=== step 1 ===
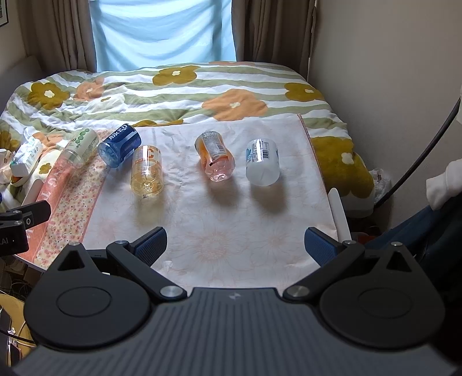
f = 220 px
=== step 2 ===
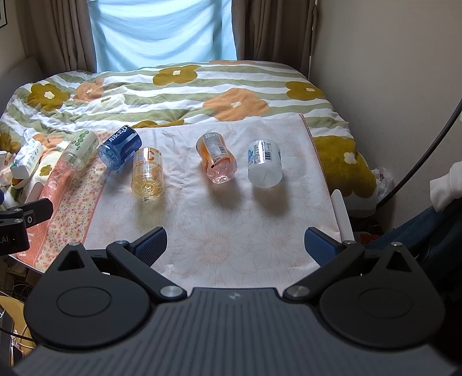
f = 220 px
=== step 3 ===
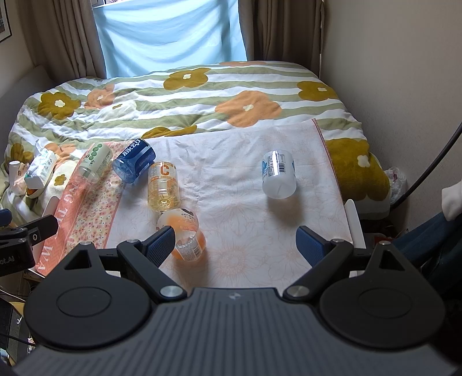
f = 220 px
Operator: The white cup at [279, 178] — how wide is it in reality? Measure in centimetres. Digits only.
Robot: 6
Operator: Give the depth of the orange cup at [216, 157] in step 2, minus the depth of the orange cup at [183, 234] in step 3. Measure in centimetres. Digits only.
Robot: 8
